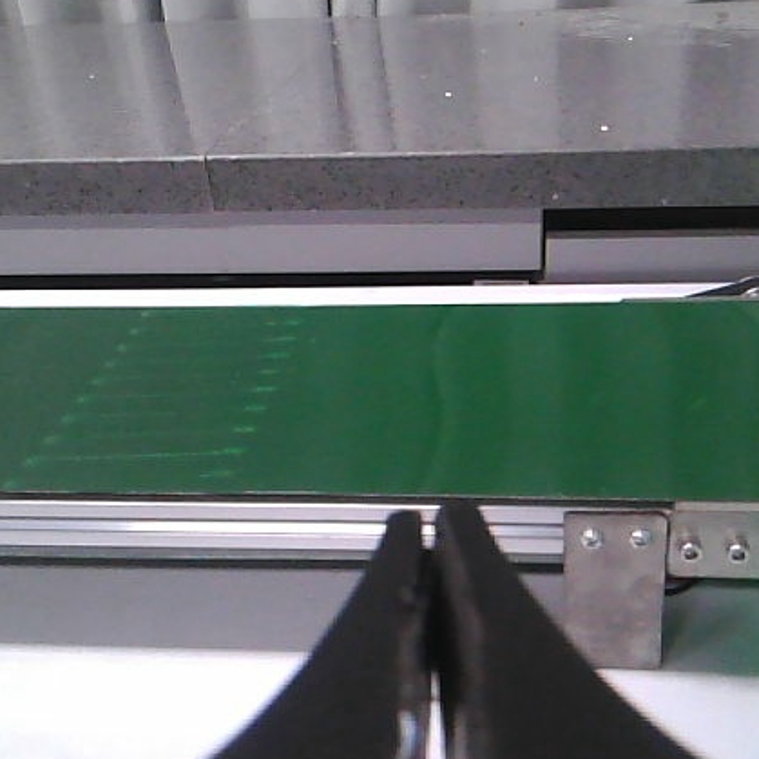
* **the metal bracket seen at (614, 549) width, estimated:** 1.3 inches
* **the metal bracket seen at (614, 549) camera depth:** 11.9 inches
